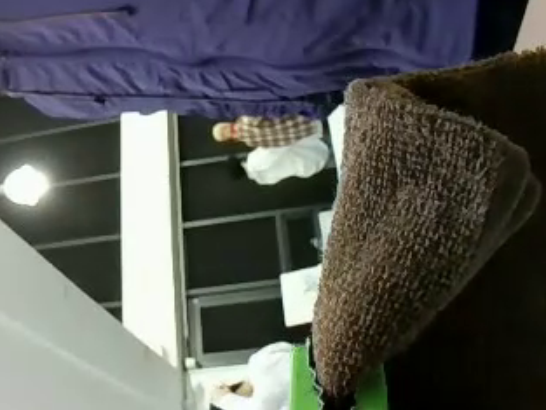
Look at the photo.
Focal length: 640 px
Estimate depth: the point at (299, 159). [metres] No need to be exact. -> 5.43 m.
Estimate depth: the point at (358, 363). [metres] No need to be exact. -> 0.12 m.
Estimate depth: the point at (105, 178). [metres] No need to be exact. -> 6.25 m.
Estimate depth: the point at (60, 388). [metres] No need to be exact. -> 3.52 m.
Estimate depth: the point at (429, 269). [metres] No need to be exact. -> 0.11 m.
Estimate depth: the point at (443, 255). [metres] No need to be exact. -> 0.11 m.
